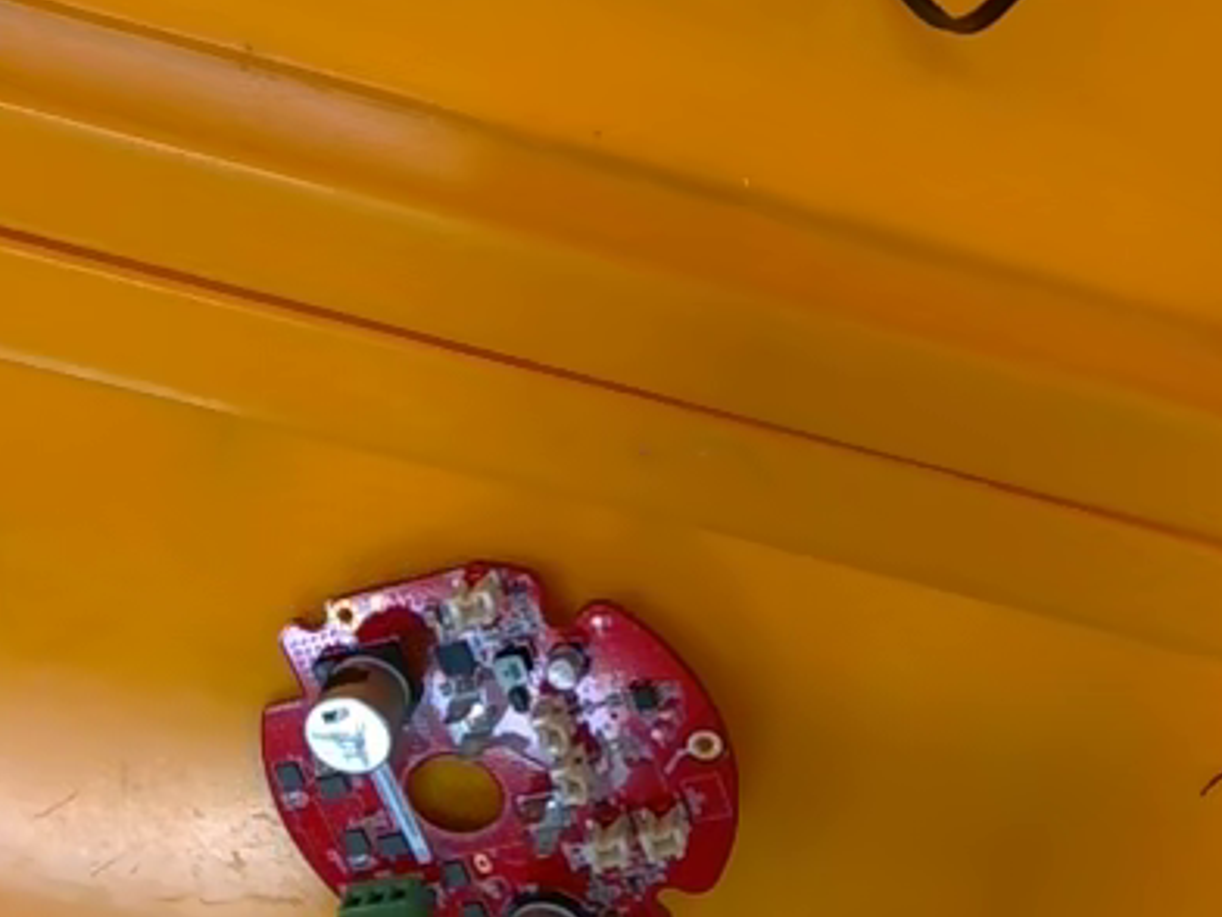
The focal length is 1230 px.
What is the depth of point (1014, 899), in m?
0.255
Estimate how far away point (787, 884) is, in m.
0.252
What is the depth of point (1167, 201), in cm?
20.2
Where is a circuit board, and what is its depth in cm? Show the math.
Location: (603, 765)
Edges: (266, 765), (734, 765)
Span in the image = 734 - 266 = 468 px
True span ≈ 9.0 cm
Distance = focal length · true span / span in the image = 1230 · 9.0 / 468 = 23.7 cm
